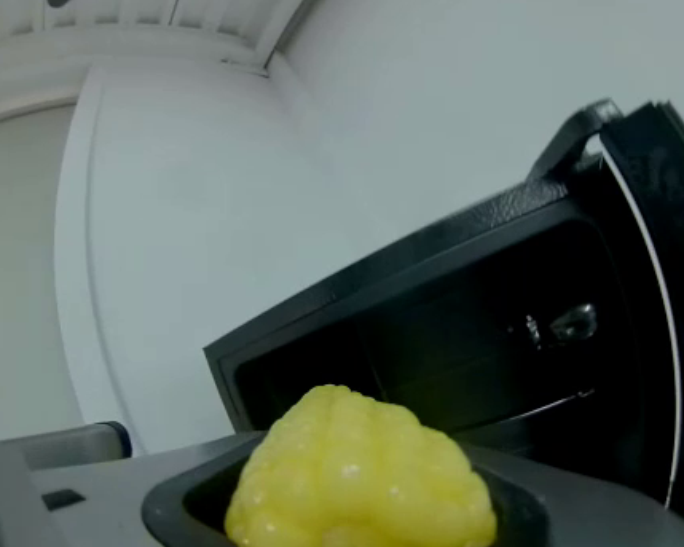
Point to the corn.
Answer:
(356,528)

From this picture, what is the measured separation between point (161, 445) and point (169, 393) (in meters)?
0.128

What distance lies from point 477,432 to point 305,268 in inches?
28.65

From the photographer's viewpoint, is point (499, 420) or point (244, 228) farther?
point (244, 228)

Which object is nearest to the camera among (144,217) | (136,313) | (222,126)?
(136,313)

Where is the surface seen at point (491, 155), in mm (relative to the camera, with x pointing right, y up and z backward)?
(437, 367, -634)

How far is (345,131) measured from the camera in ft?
3.276

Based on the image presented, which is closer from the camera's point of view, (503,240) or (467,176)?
(503,240)

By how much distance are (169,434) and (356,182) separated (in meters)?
1.044

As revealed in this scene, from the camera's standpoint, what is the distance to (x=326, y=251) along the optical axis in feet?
3.041

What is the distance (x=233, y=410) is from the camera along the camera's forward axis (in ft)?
0.689

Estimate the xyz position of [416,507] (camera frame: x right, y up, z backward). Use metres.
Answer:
(0.020, -0.060, -0.043)

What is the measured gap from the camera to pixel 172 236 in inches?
24.88

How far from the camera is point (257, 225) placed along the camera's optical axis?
0.809m

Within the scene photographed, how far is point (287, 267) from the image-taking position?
0.801m

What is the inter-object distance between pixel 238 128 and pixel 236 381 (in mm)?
1115

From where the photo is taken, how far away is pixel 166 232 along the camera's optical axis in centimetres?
62.7

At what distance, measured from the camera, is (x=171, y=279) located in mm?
581
